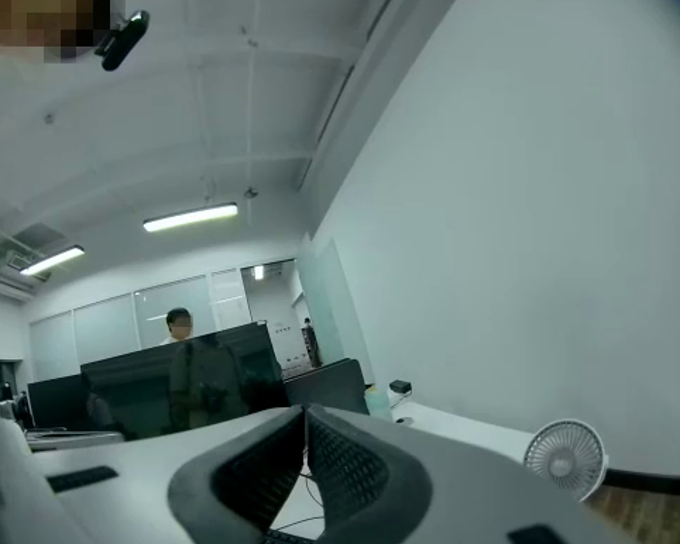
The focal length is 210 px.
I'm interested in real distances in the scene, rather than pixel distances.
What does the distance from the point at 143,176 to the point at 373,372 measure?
3.46 m

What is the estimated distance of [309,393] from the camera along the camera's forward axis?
61.7 centimetres

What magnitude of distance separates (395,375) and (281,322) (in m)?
3.85

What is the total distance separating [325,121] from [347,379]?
284.4cm

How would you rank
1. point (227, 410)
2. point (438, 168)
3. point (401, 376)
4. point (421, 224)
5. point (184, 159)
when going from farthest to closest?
point (184, 159) > point (401, 376) > point (421, 224) > point (438, 168) > point (227, 410)

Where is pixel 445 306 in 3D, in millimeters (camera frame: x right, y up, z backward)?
(668, -205, -1286)

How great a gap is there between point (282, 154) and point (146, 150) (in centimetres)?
168.1

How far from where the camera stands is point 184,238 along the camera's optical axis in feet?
8.66

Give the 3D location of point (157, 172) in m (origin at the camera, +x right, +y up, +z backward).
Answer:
(-2.054, 1.240, -1.864)

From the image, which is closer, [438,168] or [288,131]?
[438,168]

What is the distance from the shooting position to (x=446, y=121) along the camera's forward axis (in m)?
1.05

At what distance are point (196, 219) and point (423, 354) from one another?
271.4 cm

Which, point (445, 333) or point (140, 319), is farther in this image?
point (140, 319)

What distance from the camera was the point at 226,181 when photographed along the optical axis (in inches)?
110.92

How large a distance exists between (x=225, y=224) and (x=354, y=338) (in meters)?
2.51

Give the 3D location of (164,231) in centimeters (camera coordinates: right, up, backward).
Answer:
(-256.5, 67.9, -253.9)

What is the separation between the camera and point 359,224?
80.19 inches

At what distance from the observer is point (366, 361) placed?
7.399ft

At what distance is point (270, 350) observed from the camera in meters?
0.56

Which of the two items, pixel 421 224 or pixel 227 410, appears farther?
pixel 421 224

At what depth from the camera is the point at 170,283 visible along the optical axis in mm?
2393

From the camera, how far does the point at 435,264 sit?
1324 millimetres

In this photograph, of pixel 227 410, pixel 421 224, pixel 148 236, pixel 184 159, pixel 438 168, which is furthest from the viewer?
pixel 148 236
